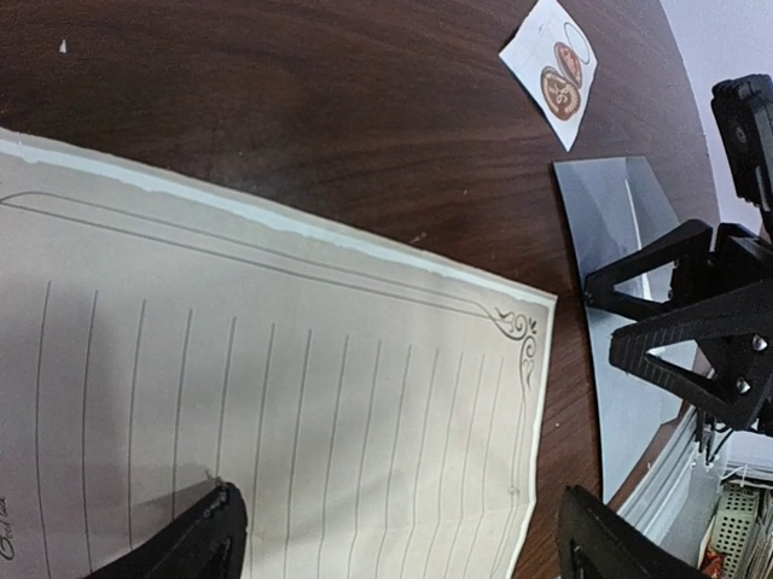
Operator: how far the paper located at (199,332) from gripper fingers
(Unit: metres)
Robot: 0.069 metres.
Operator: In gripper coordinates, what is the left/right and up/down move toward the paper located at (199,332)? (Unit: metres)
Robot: Left by 0.053 metres, up by 0.039 metres.
